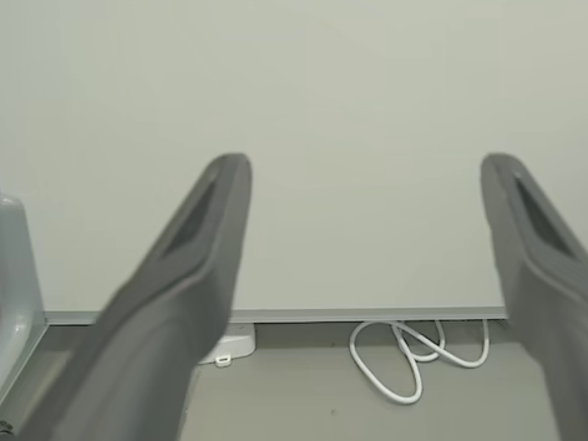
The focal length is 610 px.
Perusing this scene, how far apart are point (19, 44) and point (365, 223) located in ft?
1.45

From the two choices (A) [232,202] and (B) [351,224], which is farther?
(B) [351,224]

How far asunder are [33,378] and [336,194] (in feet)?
1.48

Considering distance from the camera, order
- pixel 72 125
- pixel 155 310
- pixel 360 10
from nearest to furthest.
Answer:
1. pixel 155 310
2. pixel 360 10
3. pixel 72 125

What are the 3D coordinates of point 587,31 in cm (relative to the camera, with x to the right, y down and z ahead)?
(33.3, -21.2, 63.2)

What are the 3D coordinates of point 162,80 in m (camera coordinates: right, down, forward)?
(-0.144, -0.157, 0.690)

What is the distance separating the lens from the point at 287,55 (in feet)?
2.19

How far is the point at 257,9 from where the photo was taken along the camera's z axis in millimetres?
643

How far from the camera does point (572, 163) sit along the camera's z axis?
0.72 metres

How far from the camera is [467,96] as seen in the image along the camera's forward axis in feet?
2.23

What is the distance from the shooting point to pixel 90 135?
728 mm

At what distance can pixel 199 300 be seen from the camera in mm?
86

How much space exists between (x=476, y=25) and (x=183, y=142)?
36.2cm

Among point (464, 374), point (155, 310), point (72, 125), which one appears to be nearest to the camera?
point (155, 310)

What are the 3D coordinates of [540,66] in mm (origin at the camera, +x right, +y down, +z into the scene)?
(283, -175, 656)

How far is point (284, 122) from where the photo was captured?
0.71 meters

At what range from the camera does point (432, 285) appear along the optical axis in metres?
0.82

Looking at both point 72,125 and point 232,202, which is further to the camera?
point 72,125

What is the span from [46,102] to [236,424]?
17.19 inches

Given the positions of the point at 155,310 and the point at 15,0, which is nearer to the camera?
the point at 155,310

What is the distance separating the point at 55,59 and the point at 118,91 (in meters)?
0.07

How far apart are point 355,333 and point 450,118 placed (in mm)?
366

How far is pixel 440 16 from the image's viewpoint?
0.63 m
